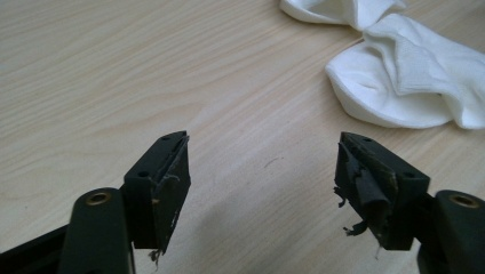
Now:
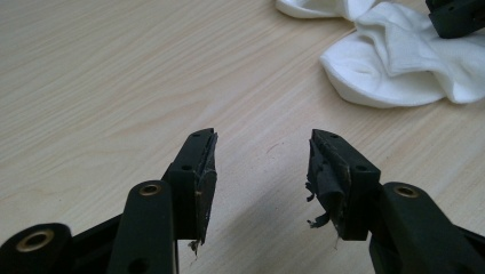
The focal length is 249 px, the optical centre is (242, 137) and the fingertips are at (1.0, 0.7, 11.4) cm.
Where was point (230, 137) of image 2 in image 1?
[226, 146]
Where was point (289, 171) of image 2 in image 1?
[289, 189]
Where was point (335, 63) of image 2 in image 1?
[341, 74]
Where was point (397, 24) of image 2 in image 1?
[408, 39]
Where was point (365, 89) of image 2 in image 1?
[371, 106]
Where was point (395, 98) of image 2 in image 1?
[401, 118]
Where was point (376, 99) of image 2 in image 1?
[382, 118]
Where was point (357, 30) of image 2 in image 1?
[364, 40]
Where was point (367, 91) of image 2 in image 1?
[373, 108]
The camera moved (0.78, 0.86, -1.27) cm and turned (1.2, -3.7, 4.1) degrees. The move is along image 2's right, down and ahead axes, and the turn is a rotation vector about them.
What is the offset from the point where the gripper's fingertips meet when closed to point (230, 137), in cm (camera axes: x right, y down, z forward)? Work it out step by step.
In image 1: (226, 146)
Lens distortion: small
Corrected for the turn = (226, 146) rotated by (-1.2, 3.7, -4.1) degrees = (243, 152)
Disparity in y = 152 - 137 = 15 px
Pixels from centre = 152 - 137 = 15 px
Depth = (focal length · move down - pixels from centre · move ahead) / disparity = (249 · 0.86 - 15 · (-1.27)) / 15 = (214.14 - (-19.05)) / 15 = 233.19 / 15 = 15.5 cm
Right of the camera = (x - centre x) · depth / focal length = (230 - 242) · 15.5 / 249 = -0.7 cm
Down from the camera = (y - centre y) · depth / focal length = (137 - 137) · 15.5 / 249 = 0.0 cm
From the fingertips = (right, down, depth) - fingertips = (-0.7, 0.0, 15.5) - (1.0, 0.7, 11.4) = (-1.7, -0.7, 4.1) cm
Would the fingertips close on that exact spot? no
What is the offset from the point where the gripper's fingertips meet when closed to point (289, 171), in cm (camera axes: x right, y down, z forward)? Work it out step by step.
In image 1: (289, 189)
Lens distortion: small
Corrected for the turn = (289, 189) rotated by (-1.2, 3.7, -4.1) degrees = (310, 191)
Disparity in x = 310 - 289 = 21 px
Pixels from centre = 310 - 242 = 68 px
Depth = (focal length · move right - pixels from centre · move ahead) / disparity = (249 · 0.78 - 68 · (-1.27)) / 21 = (194.22 - (-86.36)) / 21 = 280.58 / 21 = 13.4 cm
Right of the camera = (x - centre x) · depth / focal length = (289 - 242) · 13.4 / 249 = 2.5 cm
Down from the camera = (y - centre y) · depth / focal length = (171 - 137) · 13.4 / 249 = 1.8 cm
From the fingertips = (right, down, depth) - fingertips = (2.5, 1.8, 13.4) - (1.0, 0.7, 11.4) = (1.5, 1.1, 2.0) cm
Would the fingertips close on that exact spot? no
